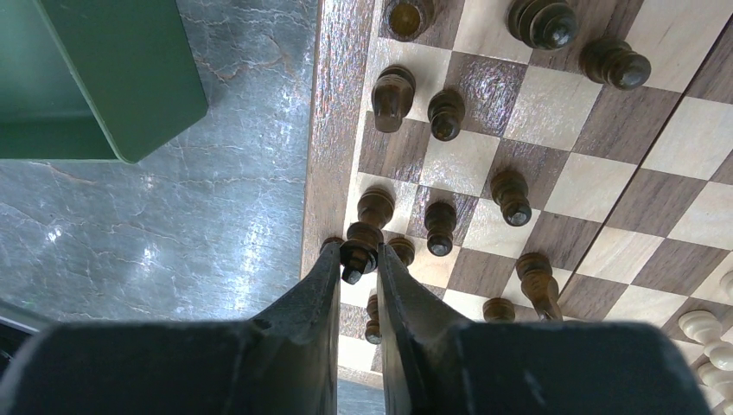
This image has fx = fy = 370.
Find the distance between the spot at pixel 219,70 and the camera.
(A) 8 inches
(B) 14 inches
A
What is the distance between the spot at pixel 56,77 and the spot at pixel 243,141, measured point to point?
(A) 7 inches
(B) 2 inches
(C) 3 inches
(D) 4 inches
D
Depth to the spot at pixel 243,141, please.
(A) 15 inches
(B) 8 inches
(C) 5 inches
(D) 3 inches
B
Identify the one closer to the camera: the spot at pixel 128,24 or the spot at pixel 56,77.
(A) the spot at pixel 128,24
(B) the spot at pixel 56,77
A
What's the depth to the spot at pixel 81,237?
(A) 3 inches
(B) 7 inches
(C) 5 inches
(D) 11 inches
D
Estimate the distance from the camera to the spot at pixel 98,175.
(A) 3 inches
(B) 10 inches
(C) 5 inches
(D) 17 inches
B
